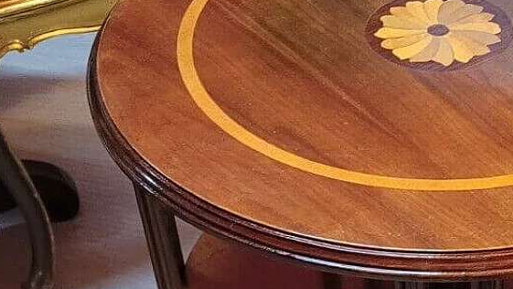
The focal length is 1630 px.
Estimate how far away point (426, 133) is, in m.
1.16
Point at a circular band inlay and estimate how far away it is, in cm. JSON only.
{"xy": [419, 180], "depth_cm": 111.7}
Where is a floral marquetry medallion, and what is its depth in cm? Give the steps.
Pixel: (440, 31)
Edge pixels: (370, 31), (509, 31)
Size in the image = 509 - 370 = 139 px
True size ≈ 10.7 cm
Distance = focal length · true size / size in the image = 1630 · 10.7 / 139 = 125.5 cm
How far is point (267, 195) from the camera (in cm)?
110.2
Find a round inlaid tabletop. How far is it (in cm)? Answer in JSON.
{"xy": [438, 80], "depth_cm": 121.0}
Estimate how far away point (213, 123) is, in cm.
116.2
